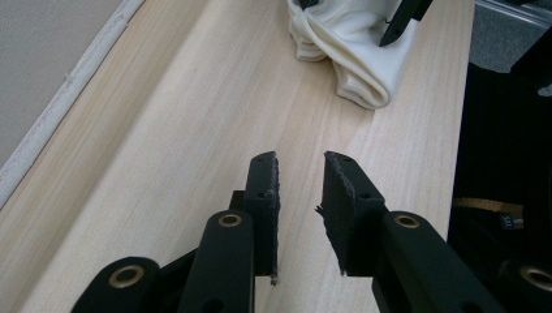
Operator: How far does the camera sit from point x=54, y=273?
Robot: The depth is 13.3 centimetres.
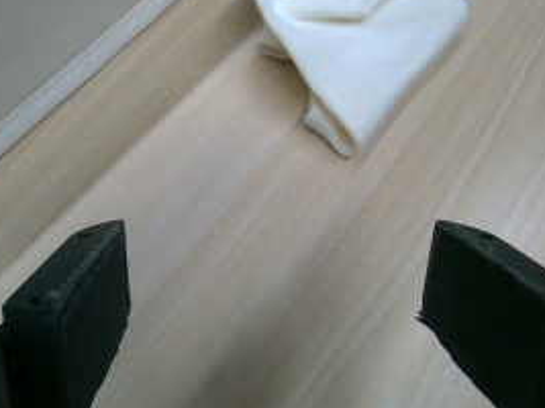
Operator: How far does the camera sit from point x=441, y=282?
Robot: The depth is 9.5 centimetres.
